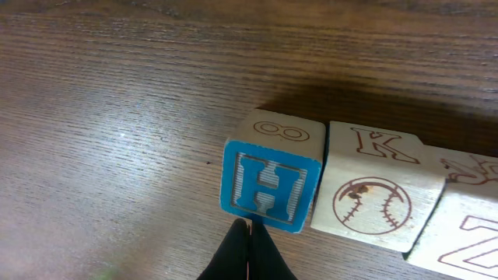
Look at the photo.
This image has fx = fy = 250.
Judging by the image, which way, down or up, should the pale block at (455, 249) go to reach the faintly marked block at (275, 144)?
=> up
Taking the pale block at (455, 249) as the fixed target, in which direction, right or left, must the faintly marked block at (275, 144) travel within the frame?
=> right
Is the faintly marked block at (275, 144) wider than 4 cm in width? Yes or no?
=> no
